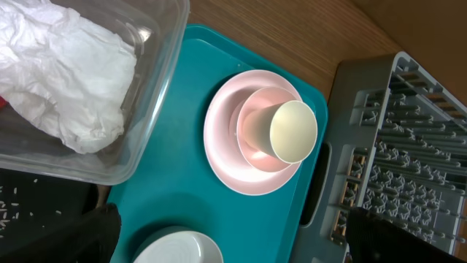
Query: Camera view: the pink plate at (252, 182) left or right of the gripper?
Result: right
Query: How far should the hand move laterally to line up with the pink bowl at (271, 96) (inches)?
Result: 2 in right
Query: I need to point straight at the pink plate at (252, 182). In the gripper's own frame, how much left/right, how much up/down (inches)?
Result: 1 in right, 6 in down
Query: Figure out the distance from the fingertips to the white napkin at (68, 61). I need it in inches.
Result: about 9 in
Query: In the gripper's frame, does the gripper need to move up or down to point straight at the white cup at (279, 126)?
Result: down
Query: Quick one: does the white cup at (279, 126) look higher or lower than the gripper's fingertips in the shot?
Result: higher
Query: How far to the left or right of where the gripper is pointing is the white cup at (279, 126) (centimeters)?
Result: 5 cm right
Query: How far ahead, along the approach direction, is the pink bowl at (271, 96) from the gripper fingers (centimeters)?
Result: about 25 cm
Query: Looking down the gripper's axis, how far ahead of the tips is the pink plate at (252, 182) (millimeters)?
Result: about 224 mm
